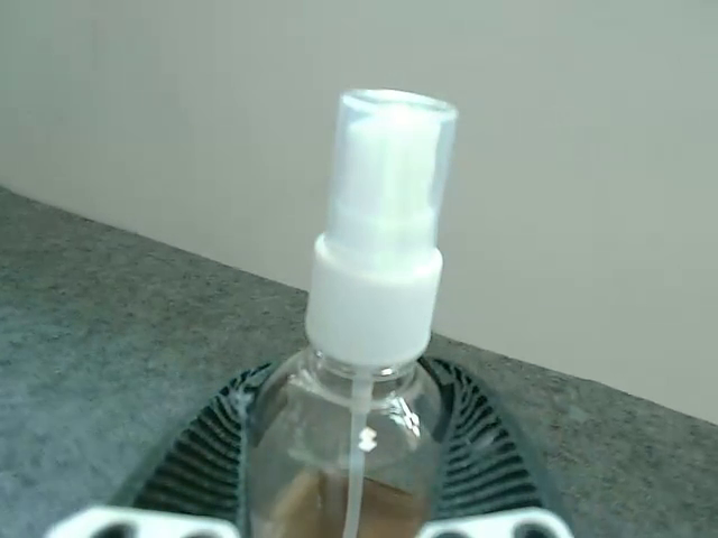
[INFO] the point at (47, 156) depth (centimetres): 43.2
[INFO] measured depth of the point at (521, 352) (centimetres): 29.8
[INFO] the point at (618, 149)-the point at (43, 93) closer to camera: point at (618, 149)
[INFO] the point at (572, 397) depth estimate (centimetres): 27.0
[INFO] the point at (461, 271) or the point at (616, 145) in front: point at (616, 145)
